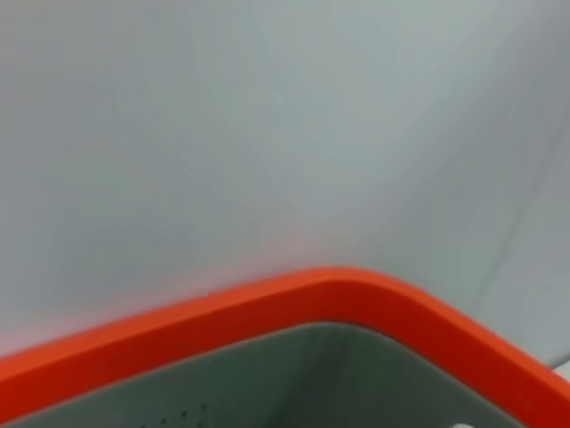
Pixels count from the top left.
Find which of point <472, 385> and point <220, 120> lies farther from the camera. Of the two, point <472, 385> and point <220, 120>, the farther is point <472, 385>.
From this vantage point, how far off is point <111, 259>? I need it in inches. From the viewpoint of this photo, point <111, 259> is 12.1 inches away.
Report the depth value at point <235, 228>. I need it in inches. Point <235, 228> has a depth from the camera of 13.6 inches.
What's the z-distance of point <48, 71> from the camera? I need it in inches. In camera coordinates, point <48, 71> has a depth of 9.9 inches.
